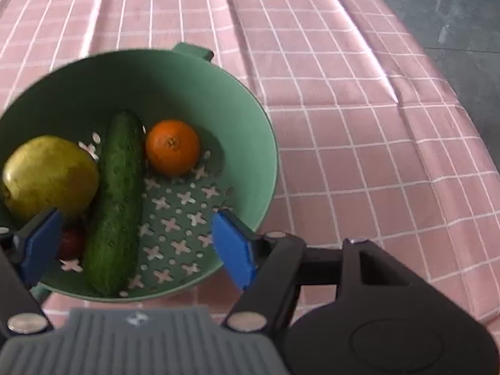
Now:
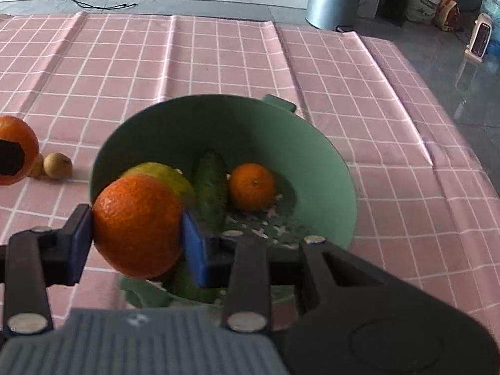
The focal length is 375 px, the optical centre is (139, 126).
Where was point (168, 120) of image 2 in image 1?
[71, 84]
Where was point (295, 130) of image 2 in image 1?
[211, 80]
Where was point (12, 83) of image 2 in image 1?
out of view
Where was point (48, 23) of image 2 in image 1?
out of view
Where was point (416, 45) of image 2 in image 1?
out of view
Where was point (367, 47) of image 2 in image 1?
out of view
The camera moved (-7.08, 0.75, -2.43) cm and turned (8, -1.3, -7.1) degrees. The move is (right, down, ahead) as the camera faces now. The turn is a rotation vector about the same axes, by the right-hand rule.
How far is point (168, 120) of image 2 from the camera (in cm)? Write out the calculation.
Same point in image 1: (71, 84)
Lens distortion: small
Without the rotation = (71, 84) rotated by (-8, 1.3, 7.1) degrees = (83, 129)
Parallax in x = 83 - 168 = -85 px
Pixels from centre = 83 - 139 = -56 px
Depth = (focal length · move right - pixels from centre · move ahead) / parallax = (375 · (-7.08) - (-56) · (-2.43)) / (-85) = (-2655 - 136.08) / (-85) = -2791.08 / (-85) = 32.8 cm
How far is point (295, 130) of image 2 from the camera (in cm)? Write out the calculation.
Same point in image 1: (211, 80)
Lens distortion: too large to triangulate
Depth ≈ 29.8 cm
